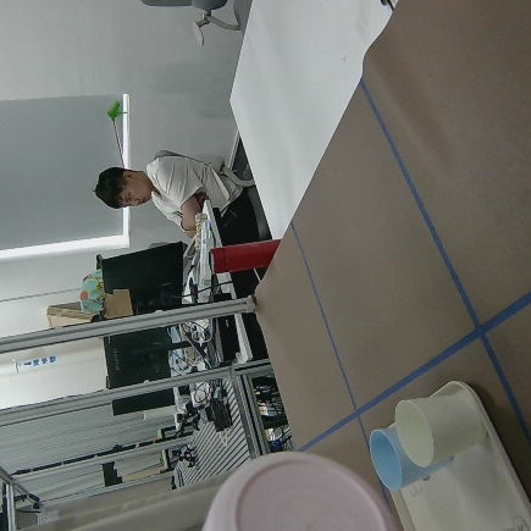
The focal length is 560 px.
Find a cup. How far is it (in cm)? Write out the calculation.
Location: (440, 426)
Opposite edges: (400, 437), (479, 413)
Size in the image = sqrt((479 - 400)^2 + (437 - 413)^2) = 83 px
Real size ≈ 9.6 cm
Depth = focal length * real size / size in the image = 560 * 9.6 / 83 = 64.8 cm
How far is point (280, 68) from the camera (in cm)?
138.4
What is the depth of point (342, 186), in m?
0.930
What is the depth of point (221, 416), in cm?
211.8
